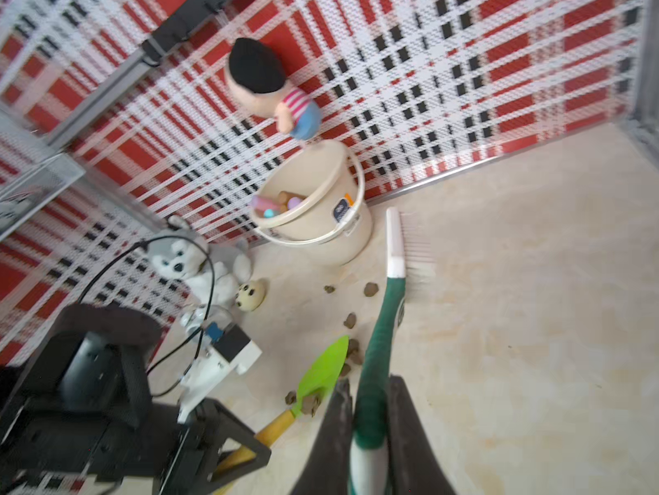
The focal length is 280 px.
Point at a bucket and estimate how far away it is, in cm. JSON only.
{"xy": [327, 225], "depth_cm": 50.3}
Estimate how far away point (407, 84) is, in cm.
54.2
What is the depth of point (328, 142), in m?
0.552
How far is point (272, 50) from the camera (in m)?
0.461
